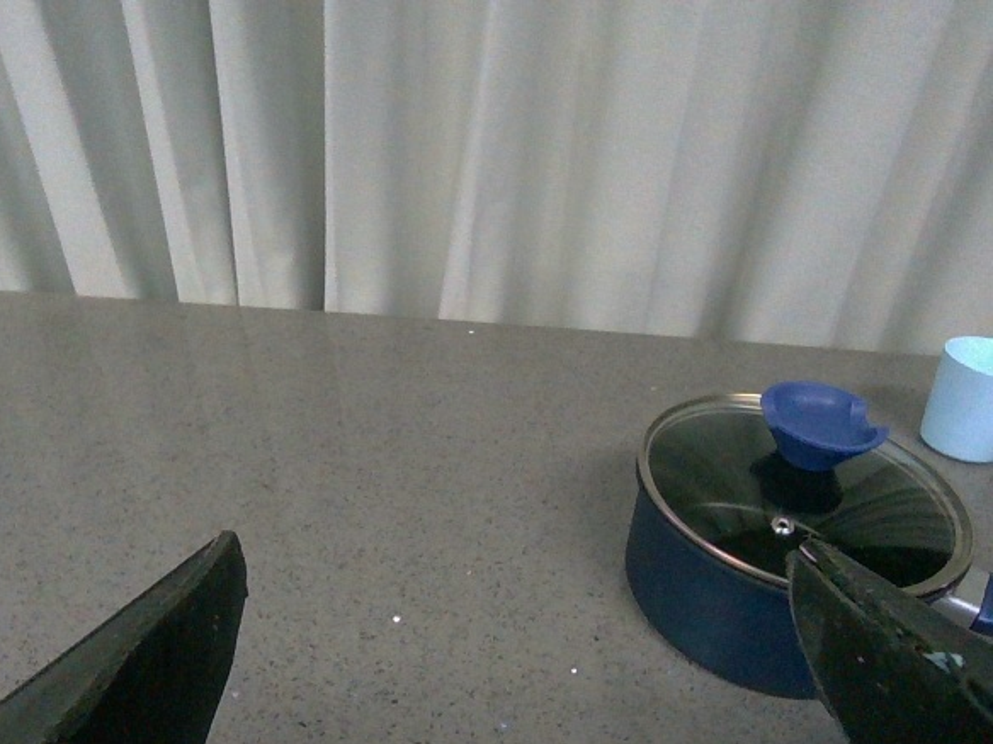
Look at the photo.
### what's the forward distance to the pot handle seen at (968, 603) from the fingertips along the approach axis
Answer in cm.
The pot handle seen at (968, 603): 15.9 centimetres.

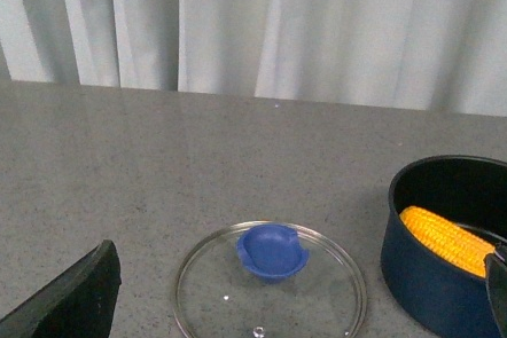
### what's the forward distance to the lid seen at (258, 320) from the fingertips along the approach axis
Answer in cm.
The lid seen at (258, 320): 18.5 centimetres.

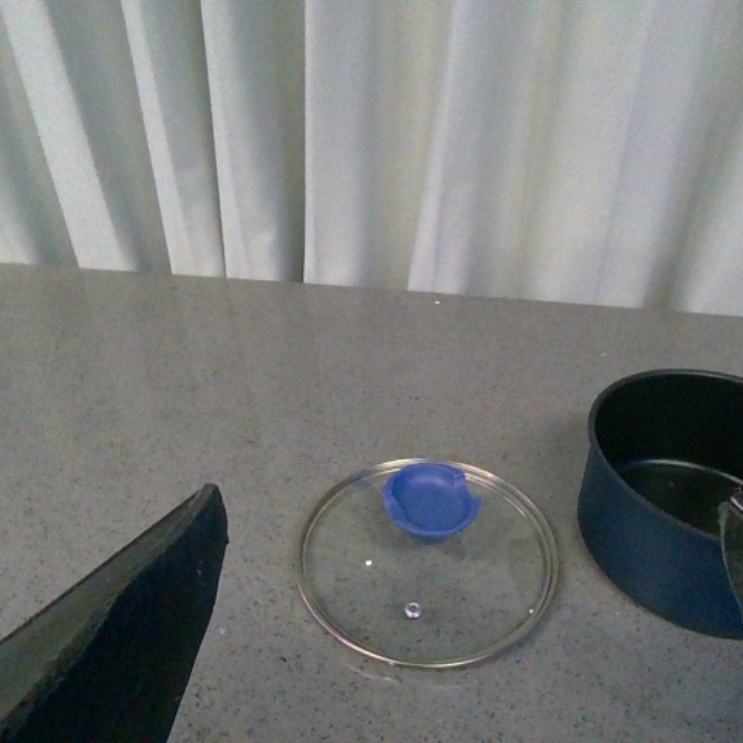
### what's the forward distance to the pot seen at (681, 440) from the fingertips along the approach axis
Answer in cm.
The pot seen at (681, 440): 30.4 centimetres.

